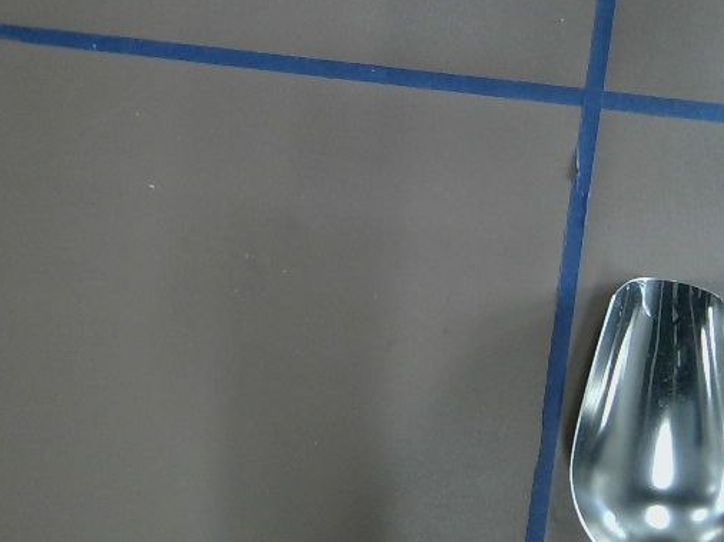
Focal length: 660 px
The point at <375, 438> is how far from the camera? Measure in centimeters. No need to be exact.
Seen from the camera, the point at <375, 438> lies at a depth of 37 cm.

Camera-to-point at <349, 140> range? Measure in centimeters. No need to be exact.
From where the picture was taken, the point at <349, 140> is about 37 cm away.

Where in the image can you see the metal scoop? Not visible? Then just say "n/a".
<673, 438>

